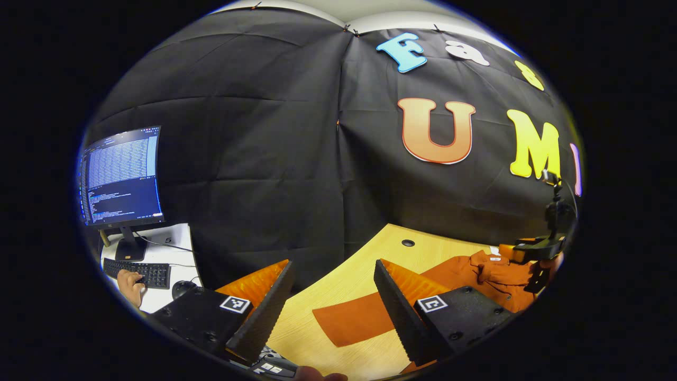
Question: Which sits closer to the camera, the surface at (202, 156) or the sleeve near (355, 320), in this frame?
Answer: That's the sleeve near (355, 320).

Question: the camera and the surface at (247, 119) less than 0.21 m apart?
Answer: No

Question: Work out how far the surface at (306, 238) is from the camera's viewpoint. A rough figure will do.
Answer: It's about 0.69 m away.

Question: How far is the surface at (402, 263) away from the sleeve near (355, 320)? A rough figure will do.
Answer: That's roughly 0.25 m.

